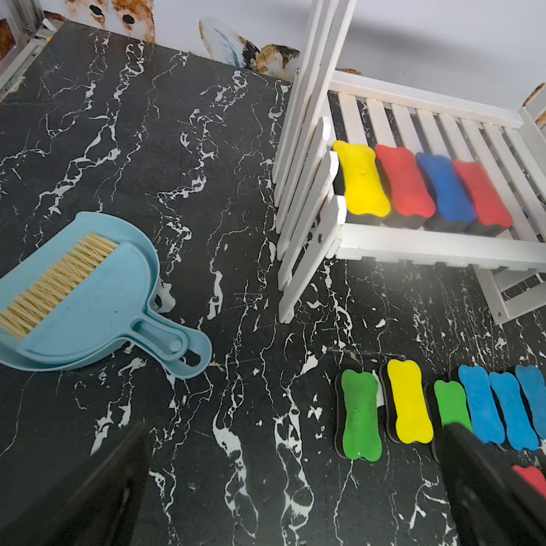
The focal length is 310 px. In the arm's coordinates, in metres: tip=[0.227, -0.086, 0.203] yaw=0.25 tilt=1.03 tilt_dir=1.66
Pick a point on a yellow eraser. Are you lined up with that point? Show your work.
Yellow eraser: pixel (365, 196)
Going straight down, the gripper lands at: (236, 454)
Error right in the image ≈ 0.064 m
Error up in the image ≈ 0.151 m
Image right, in the arm's axes = (cos(yaw), sin(yaw)) = (cos(0.25), sin(0.25)) = (0.969, 0.247)
Image up, in the arm's axes = (-sin(yaw), cos(yaw)) = (-0.247, 0.969)
Move = error right × image right + error up × image up = 0.064 × (0.969, 0.247) + 0.151 × (-0.247, 0.969) = (0.025, 0.162) m
Target = tip + move = (0.227, -0.086) + (0.025, 0.162) = (0.252, 0.076) m
Distance to move = √(0.025² + 0.162²) = 0.164 m
Lined up (within 0.02 m)? 0.164 ≥ 0.02, so no
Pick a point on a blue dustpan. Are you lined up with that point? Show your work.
Blue dustpan: pixel (104, 315)
Going straight down, the gripper lands at: (236, 454)
Error right in the image ≈ -0.126 m
Error up in the image ≈ 0.097 m
Image right, in the arm's axes = (cos(yaw), sin(yaw)) = (cos(0.25), sin(0.25)) = (0.969, 0.247)
Image up, in the arm's axes = (-sin(yaw), cos(yaw)) = (-0.247, 0.969)
Move = error right × image right + error up × image up = -0.126 × (0.969, 0.247) + 0.097 × (-0.247, 0.969) = (-0.146, 0.063) m
Target = tip + move = (0.227, -0.086) + (-0.146, 0.063) = (0.081, -0.023) m
Distance to move = √((-0.146)² + 0.063²) = 0.159 m
Lined up (within 0.02 m)? 0.159 ≥ 0.02, so no
